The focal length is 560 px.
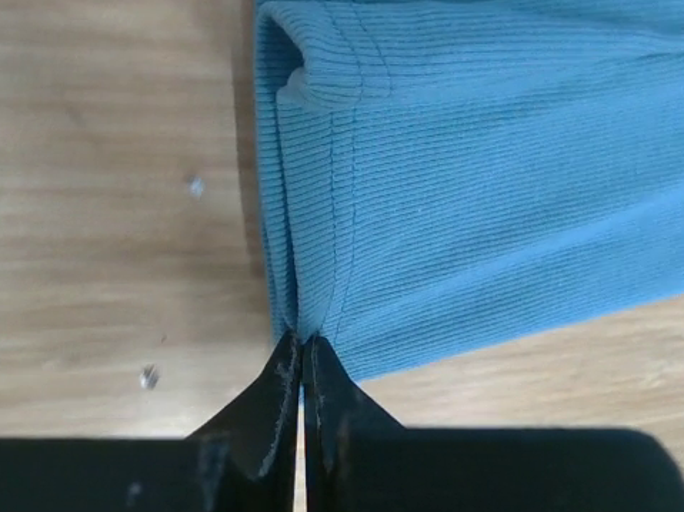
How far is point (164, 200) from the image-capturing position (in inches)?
4.92

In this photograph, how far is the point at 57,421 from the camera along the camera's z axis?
0.14m

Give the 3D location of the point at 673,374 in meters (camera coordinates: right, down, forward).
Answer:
(0.134, 0.048, 0.229)

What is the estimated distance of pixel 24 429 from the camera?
0.457 ft

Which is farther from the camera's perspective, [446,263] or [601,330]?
[601,330]

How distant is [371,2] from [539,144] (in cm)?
6.1

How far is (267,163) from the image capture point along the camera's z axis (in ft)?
0.41

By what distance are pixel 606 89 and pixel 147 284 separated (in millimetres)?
128

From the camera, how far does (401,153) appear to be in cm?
13.7

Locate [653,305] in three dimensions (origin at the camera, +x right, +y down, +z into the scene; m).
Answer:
(0.111, 0.018, 0.204)

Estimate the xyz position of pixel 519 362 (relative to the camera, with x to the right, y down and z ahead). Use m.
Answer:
(0.060, 0.037, 0.193)

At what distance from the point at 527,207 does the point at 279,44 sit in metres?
0.08

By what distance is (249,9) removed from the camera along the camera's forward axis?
0.11 m

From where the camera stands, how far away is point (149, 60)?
0.11 m

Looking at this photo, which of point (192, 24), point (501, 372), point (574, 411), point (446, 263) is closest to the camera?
point (192, 24)

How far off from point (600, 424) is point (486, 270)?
0.11 m

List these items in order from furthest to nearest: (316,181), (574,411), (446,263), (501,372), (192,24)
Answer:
(574,411), (501,372), (446,263), (316,181), (192,24)

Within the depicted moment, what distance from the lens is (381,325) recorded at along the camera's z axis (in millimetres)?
161

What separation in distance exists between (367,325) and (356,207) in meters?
0.04

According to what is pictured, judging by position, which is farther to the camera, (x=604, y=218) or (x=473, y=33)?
(x=604, y=218)

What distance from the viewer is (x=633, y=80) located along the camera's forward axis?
0.498 feet

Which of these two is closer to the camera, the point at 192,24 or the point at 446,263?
the point at 192,24
